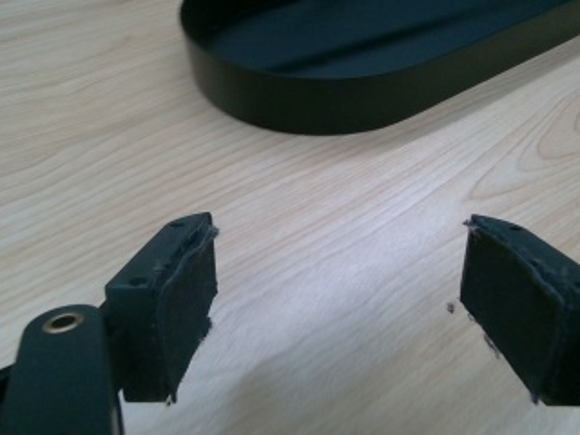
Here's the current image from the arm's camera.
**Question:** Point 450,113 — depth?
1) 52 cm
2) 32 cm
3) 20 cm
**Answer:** 3

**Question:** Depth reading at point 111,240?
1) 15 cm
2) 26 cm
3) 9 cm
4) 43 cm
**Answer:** 1

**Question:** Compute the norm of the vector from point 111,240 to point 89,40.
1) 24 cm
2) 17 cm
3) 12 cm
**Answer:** 2

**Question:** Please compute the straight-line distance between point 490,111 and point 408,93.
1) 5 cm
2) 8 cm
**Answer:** 1

